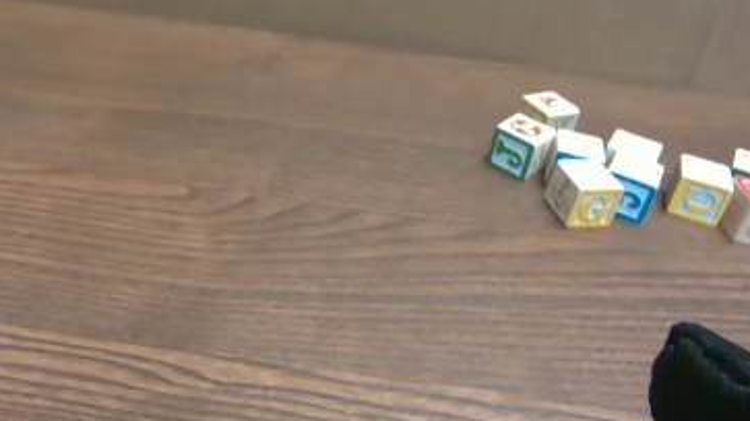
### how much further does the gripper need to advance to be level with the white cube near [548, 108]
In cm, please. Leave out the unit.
36.4

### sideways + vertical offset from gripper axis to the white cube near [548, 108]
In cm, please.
18.0 to the right, 12.8 down

